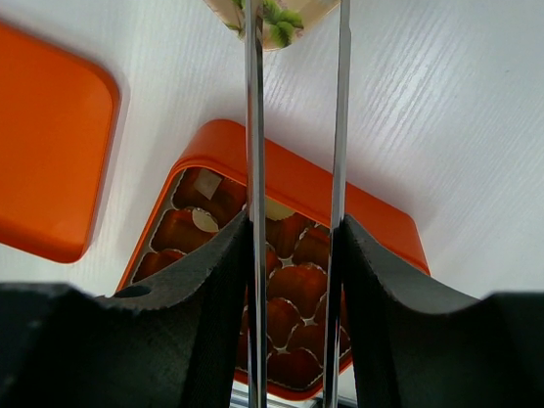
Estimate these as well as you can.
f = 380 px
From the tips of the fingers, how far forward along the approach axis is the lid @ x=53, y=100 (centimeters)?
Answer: 12.1 centimeters
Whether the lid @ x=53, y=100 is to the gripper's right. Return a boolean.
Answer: False
